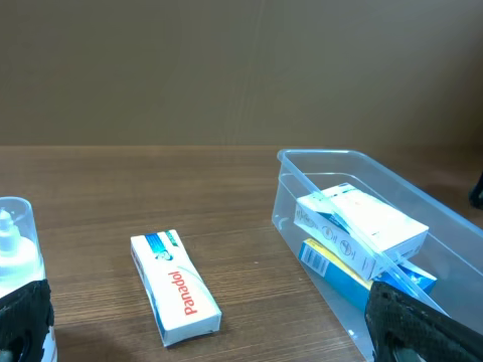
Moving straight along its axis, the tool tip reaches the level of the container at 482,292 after 0.151 m.
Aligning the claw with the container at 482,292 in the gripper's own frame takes 0.249 m to the right and 0.149 m down.
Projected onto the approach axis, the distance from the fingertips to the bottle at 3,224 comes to 0.082 m.
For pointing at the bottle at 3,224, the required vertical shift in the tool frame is down.
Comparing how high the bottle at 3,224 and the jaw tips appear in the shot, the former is higher.
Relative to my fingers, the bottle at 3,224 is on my left.
